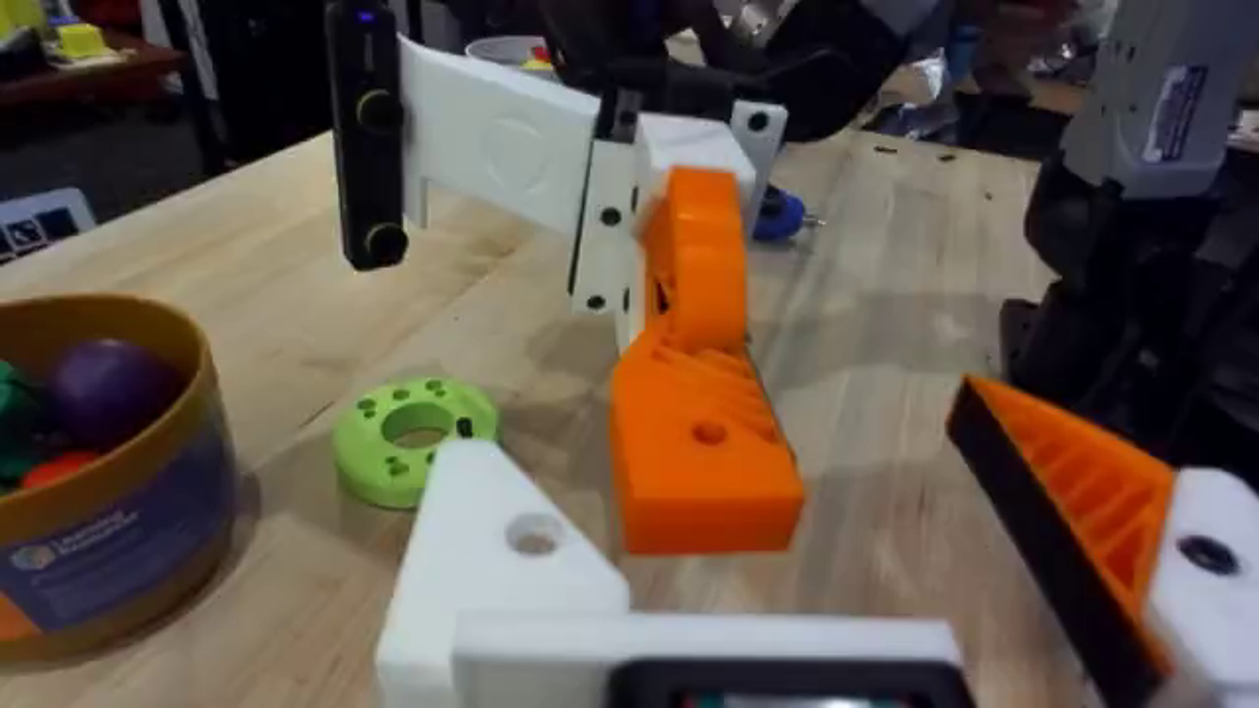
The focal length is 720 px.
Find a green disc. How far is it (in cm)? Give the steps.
Location: (421, 412)
Endpoints: (346, 488), (465, 385)
Size in pixels = √((465 - 346)² + (488 - 385)²) = 157 px
Physical size ≈ 8.6 cm
Depth = focal length · physical size / size in pixels = 720 · 8.6 / 157 = 39.4 cm
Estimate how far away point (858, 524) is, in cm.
37.5
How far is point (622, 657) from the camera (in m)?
0.111
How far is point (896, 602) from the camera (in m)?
0.336
